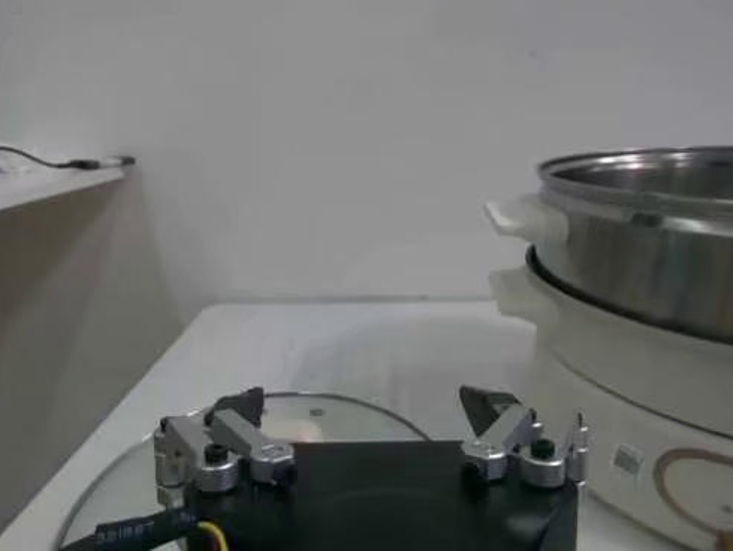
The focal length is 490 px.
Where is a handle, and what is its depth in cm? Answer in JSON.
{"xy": [524, 219], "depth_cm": 33.4}
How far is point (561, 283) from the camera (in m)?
0.336
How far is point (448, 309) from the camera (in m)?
0.682
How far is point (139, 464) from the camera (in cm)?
40.5
